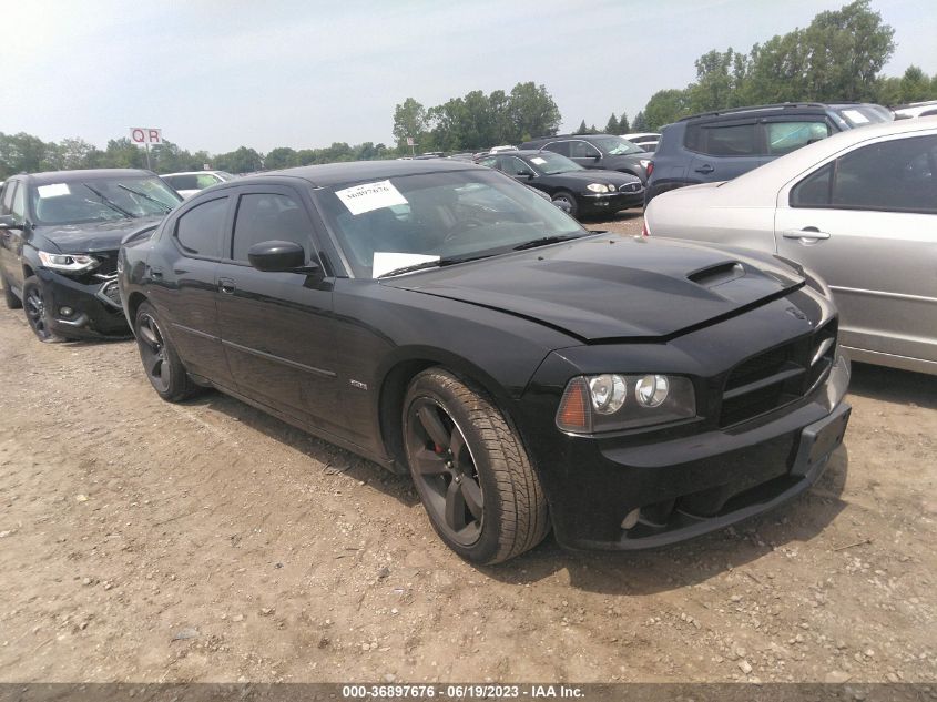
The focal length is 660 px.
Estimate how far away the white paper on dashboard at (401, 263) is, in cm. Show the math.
Endpoints: (372, 259), (439, 259)
True size ≈ 31.0 cm
Size in the image = 439 − 372 = 67 px
Depth = focal length × true size / size in the image = 660 × 31.0 / 67 = 305.4 cm
